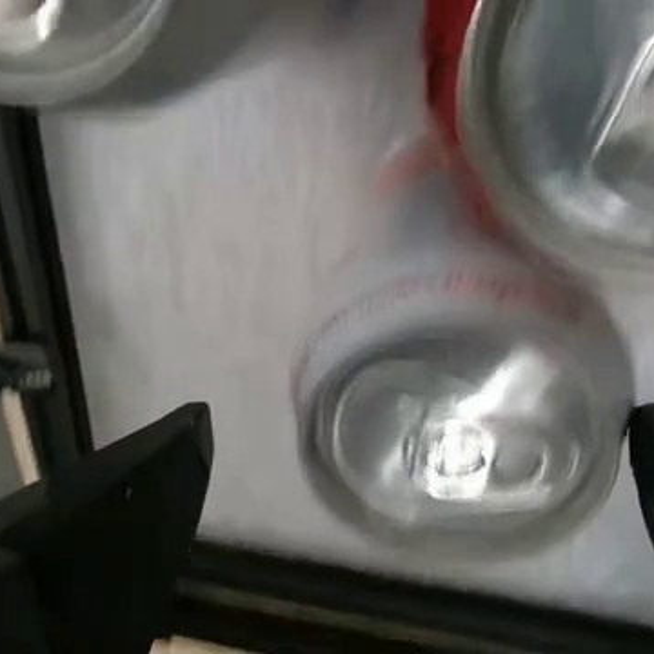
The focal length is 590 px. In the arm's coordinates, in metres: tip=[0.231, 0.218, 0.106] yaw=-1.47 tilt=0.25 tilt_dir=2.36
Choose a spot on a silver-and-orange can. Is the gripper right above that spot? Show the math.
Silver-and-orange can: at (465, 436)
Spot straight below the gripper: (423, 434)
Offset right in the image ≈ 0.007 m
Offset up in the image ≈ 0.002 m
Image right, in the arm's axes = (cos(yaw), sin(yaw)) = (cos(-1.47), sin(-1.47)) = (0.101, -0.995)
Image up, in the arm's axes = (-sin(yaw), cos(yaw)) = (0.995, 0.101)
Move = offset right × image right + offset up × image up = 0.007 × (0.101, -0.995) + 0.002 × (0.995, 0.101) = (0.003, -0.007) m
New position = tip + move = (0.231, 0.218) + (0.003, -0.007) = (0.234, 0.211) m
Length of the move = √(0.003² + (-0.007)²) = 0.008 m
Lined up (within 0.02 m)? 0.008 < 0.02, so yes
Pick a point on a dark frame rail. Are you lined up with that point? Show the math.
Dark frame rail: at (2, 273)
Spot straight below the gripper: (423, 434)
Offset right in the image ≈ -0.180 m
Offset up in the image ≈ -0.022 m, ignoring height (the point only appears above the landing spot because of the viewpoint)
Image right, in the arm's axes = (cos(yaw), sin(yaw)) = (cos(-1.47), sin(-1.47)) = (0.101, -0.995)
Image up, in the arm's axes = (-sin(yaw), cos(yaw)) = (0.995, 0.101)
Move = offset right × image right + offset up × image up = -0.180 × (0.101, -0.995) + (-0.022) × (0.995, 0.101) = (-0.040, 0.177) m
New position = tip + move = (0.231, 0.218) + (-0.040, 0.177) = (0.191, 0.395) m
Length of the move = √((-0.040)² + 0.177²) = 0.181 m
Lined up (within 0.02 m)? 0.181 ≥ 0.02, so no
